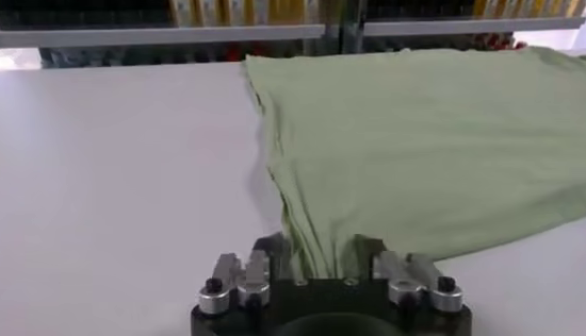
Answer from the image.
What depth would a depth sensor at the camera report for the surface at (392, 12), in centimeters? Round it. Number only.
110
I need to know: is the surface at (34, 40) over 47 centimeters from the camera? Answer yes or no.
yes
Looking from the camera, how much further away is the surface at (449, 29) than the surface at (179, 288), in centimeters? Round it. Number only.
93
What's the as-the-crow-flies distance from the surface at (436, 2) to the surface at (449, 29), in centimeters? Round it. Number only.
10
